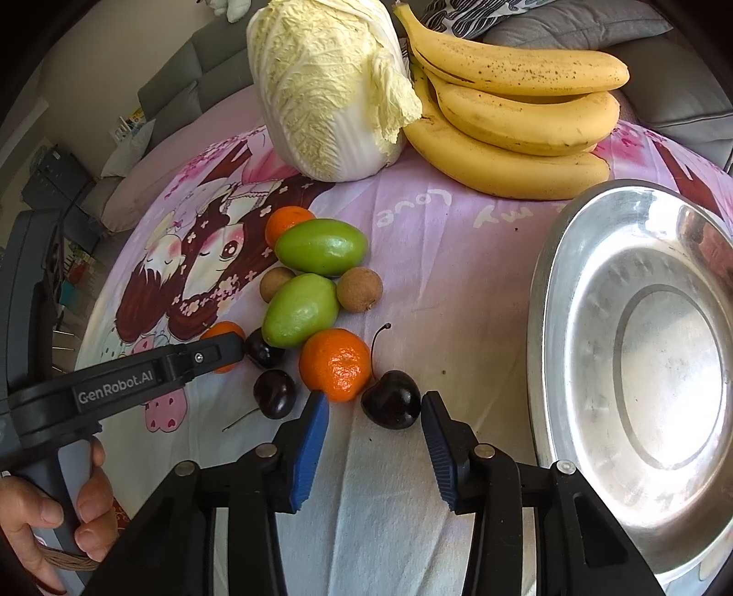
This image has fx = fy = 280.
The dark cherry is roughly 2.7 centimetres across.
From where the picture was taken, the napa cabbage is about 12.3 centimetres away.
